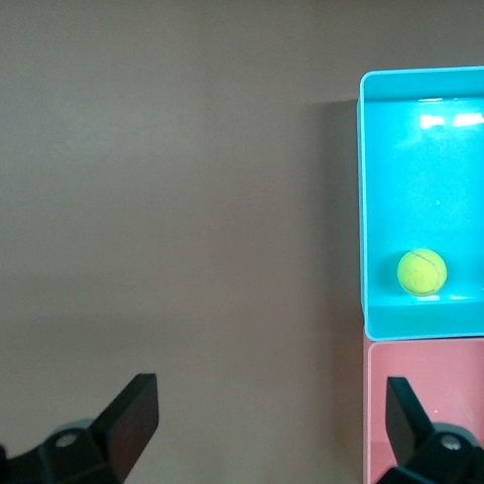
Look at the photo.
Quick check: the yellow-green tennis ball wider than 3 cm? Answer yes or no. yes
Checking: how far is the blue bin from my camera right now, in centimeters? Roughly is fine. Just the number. 55
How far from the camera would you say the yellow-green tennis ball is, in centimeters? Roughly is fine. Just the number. 52
